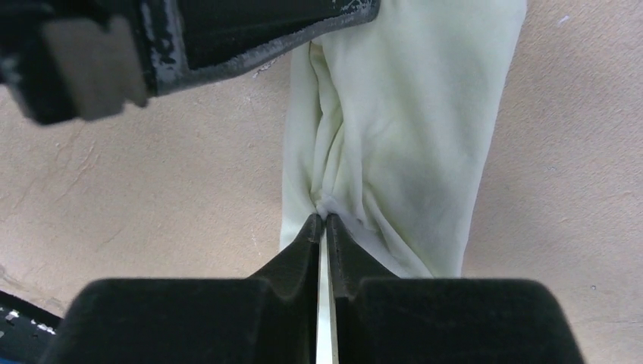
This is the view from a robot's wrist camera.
Would you say the point at 597,24 or the point at 230,29 is farther from the camera?
1) the point at 597,24
2) the point at 230,29
1
Are the camera and the point at 145,17 separated by more than 3 inches?
1) No
2) Yes
1
I need the actual distance from the point at 145,17 to the point at 60,136, not the on-screen one.
1) 3.0 inches
2) 6.1 inches
2
Need depth of the point at 226,114 from the camera.
1) 5.5 inches
2) 14.9 inches
3) 9.0 inches
4) 3.3 inches
1
From the camera's point of view, is the point at 76,276 or the point at 60,136 farther away?
1) the point at 76,276
2) the point at 60,136
1
Estimate how far from the lens the point at 621,203 is.
1) 16.2 inches
2) 5.3 inches
3) 28.1 inches
4) 9.3 inches
2
